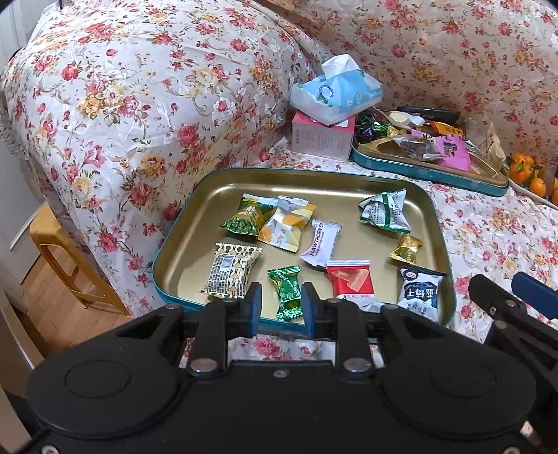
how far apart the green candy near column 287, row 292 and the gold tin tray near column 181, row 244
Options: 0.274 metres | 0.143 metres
0.143 metres
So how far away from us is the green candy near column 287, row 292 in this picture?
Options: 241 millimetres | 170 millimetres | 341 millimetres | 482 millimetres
241 millimetres
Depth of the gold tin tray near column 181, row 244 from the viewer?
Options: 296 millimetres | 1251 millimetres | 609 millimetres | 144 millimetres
296 millimetres
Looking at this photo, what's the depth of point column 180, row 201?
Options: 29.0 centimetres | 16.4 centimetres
29.0 centimetres
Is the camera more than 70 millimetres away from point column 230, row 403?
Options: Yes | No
No
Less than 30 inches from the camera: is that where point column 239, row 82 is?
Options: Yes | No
Yes
